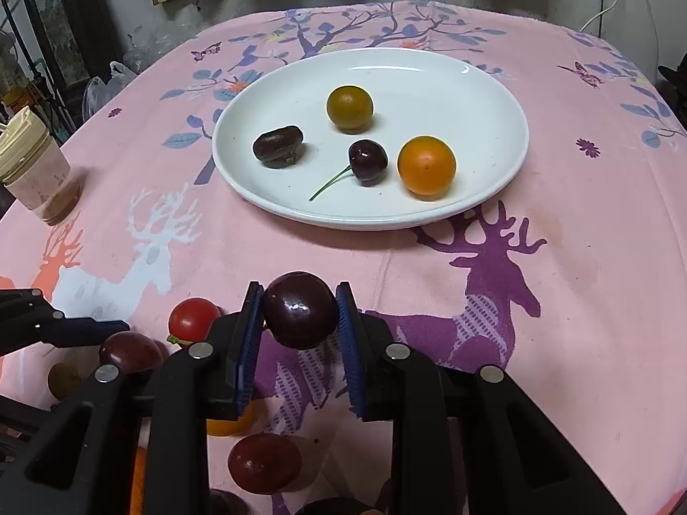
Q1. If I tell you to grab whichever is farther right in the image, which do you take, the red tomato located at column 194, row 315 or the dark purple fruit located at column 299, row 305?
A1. the dark purple fruit

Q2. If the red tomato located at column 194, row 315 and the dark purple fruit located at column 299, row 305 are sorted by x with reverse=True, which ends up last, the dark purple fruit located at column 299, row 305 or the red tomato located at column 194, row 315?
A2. the red tomato

